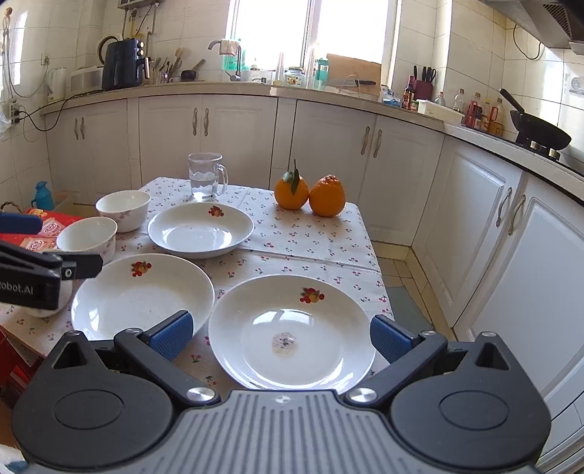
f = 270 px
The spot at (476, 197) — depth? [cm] Somewhere near 89.6 cm.
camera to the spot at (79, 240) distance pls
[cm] 36.0 cm.
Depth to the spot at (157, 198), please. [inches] The depth is 23.3 in.
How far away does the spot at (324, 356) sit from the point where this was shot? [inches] 11.1 in, roughly.
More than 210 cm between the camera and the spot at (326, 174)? No
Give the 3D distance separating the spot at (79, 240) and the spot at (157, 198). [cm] Looks like 25.3 cm.
